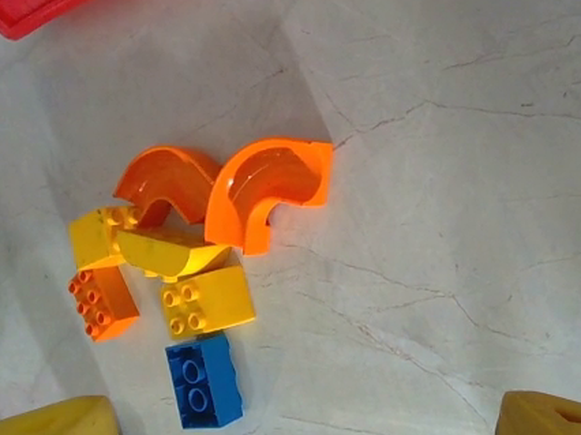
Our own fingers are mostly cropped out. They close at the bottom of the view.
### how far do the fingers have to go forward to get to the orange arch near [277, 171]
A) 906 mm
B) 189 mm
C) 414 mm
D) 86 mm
B

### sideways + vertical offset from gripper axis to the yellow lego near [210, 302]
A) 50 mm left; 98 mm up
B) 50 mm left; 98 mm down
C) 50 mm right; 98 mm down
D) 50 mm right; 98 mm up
B

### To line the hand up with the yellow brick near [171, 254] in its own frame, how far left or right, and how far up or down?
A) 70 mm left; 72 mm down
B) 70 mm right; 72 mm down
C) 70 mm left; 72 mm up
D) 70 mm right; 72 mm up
A

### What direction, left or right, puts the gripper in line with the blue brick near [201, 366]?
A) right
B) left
B

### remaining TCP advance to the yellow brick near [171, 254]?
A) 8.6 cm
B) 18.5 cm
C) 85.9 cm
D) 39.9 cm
B

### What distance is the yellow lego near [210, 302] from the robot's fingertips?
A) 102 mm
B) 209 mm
B

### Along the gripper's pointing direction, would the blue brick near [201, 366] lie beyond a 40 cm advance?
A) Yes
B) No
B

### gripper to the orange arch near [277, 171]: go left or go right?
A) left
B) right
A

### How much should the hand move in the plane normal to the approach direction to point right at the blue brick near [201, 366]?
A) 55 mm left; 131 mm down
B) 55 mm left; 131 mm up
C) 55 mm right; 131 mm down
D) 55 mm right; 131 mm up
A

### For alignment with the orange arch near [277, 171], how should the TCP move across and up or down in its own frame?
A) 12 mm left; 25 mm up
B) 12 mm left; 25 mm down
B

